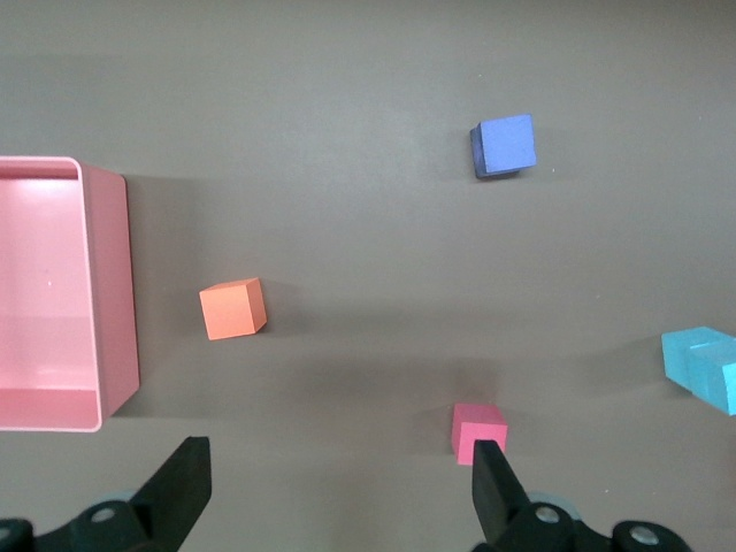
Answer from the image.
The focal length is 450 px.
If the camera pans steadily, which direction, left or right, keeps the small sky-blue foam cube at <501, 143> in view the longest? Return JSON.
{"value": "right"}

If the small sky-blue foam cube at <501, 143> and the block at <234, 309> were accidentally swapped, on which side of the small sky-blue foam cube at <501, 143> would the block at <234, 309> then be, left or right? Return JSON.
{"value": "right"}

